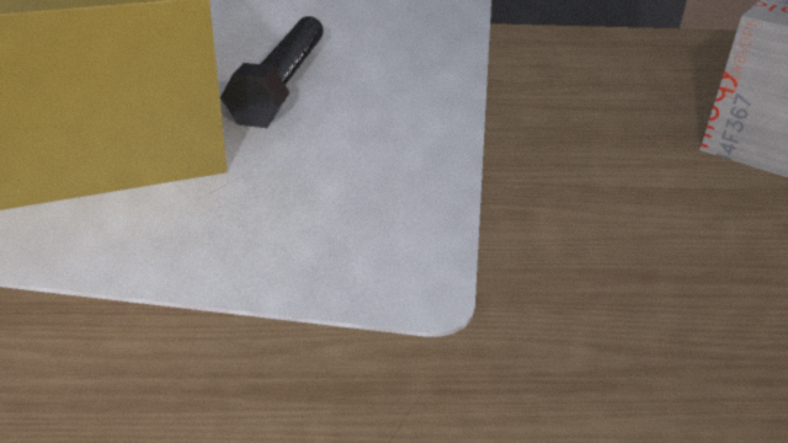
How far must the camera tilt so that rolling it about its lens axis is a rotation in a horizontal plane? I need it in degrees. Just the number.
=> 56
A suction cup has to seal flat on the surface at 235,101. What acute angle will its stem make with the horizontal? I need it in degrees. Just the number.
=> 0
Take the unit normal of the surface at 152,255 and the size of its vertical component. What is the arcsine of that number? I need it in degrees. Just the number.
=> 90
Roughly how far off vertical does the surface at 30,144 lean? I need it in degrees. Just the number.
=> 0
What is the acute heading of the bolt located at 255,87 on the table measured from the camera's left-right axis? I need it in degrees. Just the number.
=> 80
